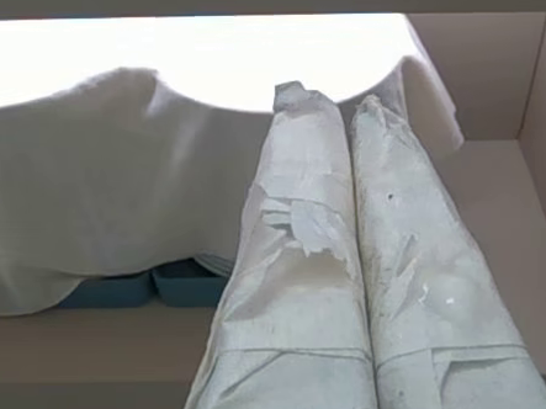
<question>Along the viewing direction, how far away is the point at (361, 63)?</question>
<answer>689 millimeters</answer>
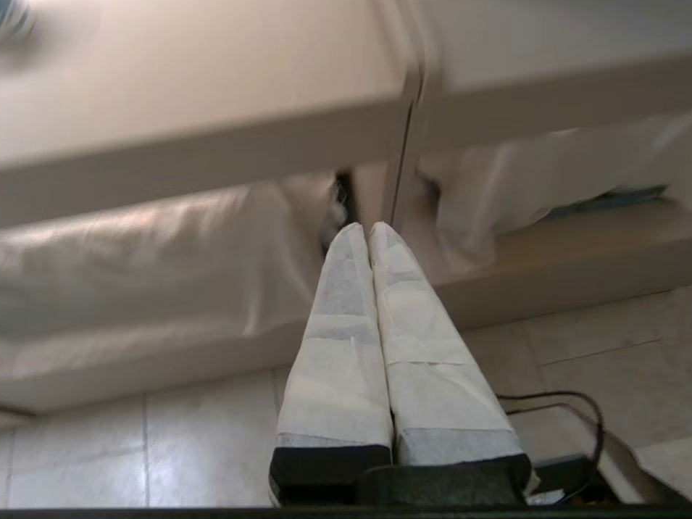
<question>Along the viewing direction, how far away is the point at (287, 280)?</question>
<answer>779 millimeters</answer>
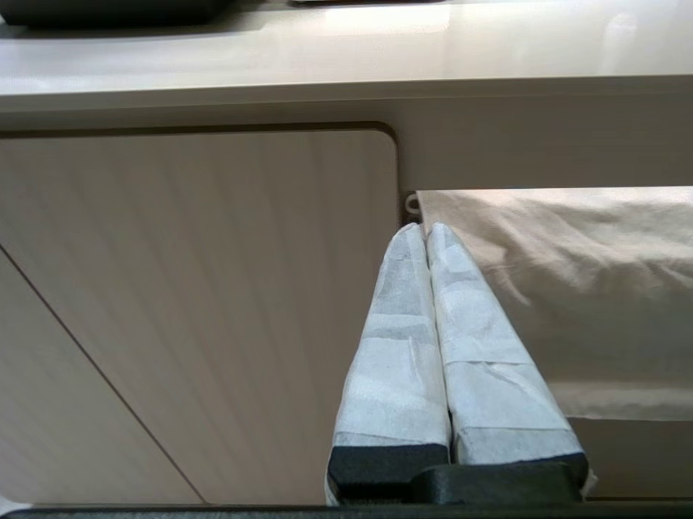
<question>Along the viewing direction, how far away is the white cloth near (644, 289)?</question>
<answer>641 millimeters</answer>
